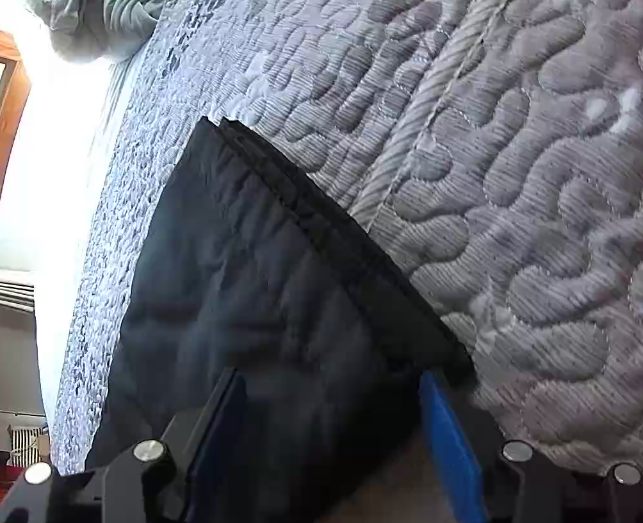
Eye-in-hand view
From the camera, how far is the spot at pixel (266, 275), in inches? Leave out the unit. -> 6.7
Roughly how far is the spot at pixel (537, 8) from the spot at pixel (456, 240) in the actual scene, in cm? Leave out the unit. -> 10.9
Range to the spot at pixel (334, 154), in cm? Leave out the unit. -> 19.3
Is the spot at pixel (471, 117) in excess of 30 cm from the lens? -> No
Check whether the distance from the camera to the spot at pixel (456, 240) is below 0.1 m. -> No
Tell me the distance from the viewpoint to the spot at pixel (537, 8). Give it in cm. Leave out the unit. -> 12.2
